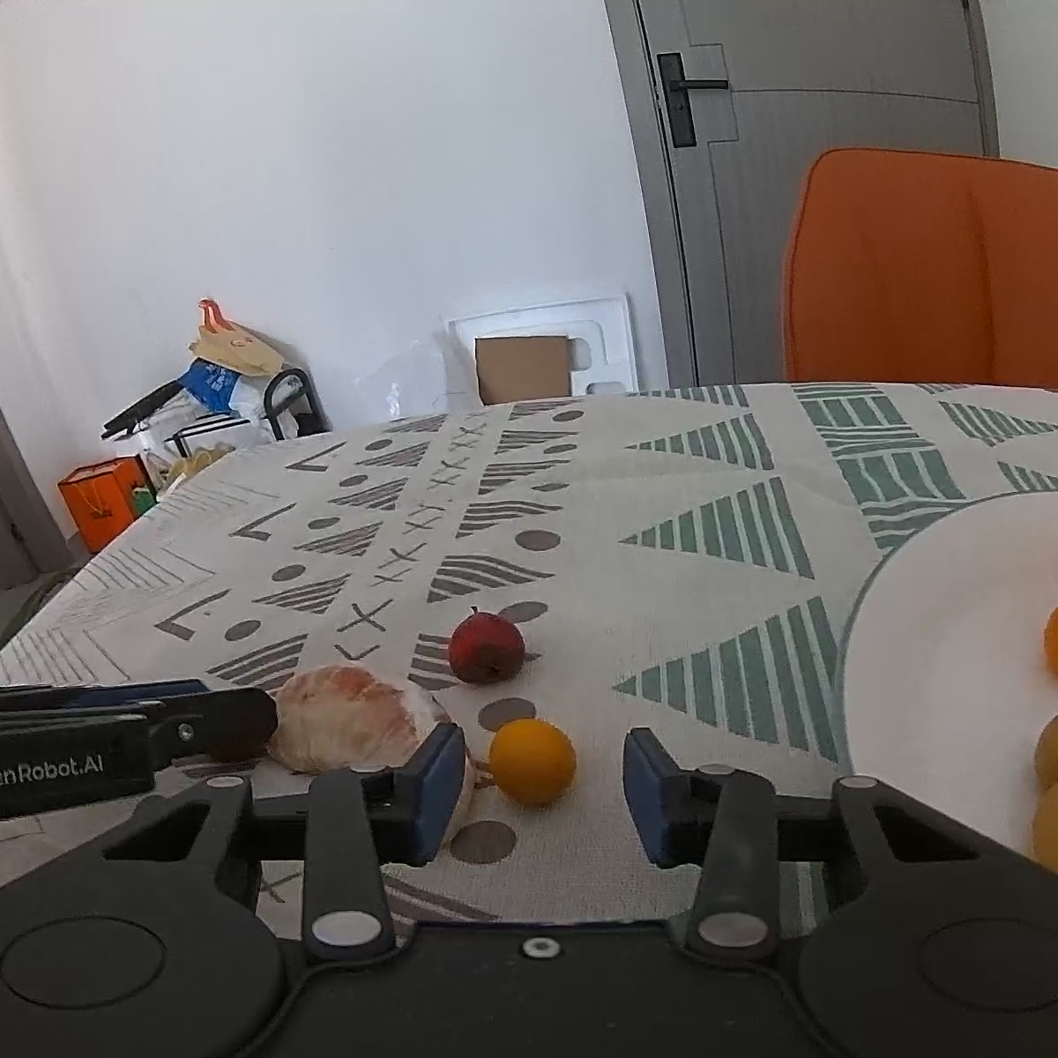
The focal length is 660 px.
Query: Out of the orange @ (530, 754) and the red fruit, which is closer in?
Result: orange
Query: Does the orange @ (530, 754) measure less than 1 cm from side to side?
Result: no
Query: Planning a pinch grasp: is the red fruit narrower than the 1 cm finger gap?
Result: no
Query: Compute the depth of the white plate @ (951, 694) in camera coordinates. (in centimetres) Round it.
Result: 15
